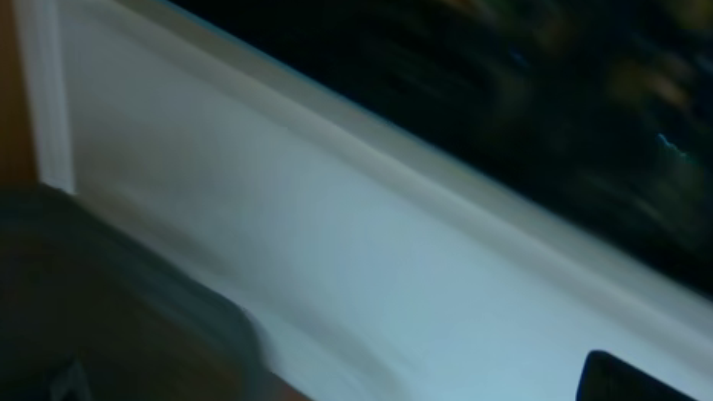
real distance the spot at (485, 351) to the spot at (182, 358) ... 29.4 centimetres.
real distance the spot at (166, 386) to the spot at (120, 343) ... 6.3 centimetres.
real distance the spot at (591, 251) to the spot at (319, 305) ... 30.0 centimetres.
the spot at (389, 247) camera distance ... 49.9 centimetres.
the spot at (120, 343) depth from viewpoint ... 48.5 centimetres.
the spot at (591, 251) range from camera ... 42.1 centimetres.
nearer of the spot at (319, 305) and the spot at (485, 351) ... The spot at (485, 351).
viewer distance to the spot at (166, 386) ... 48.5 centimetres.
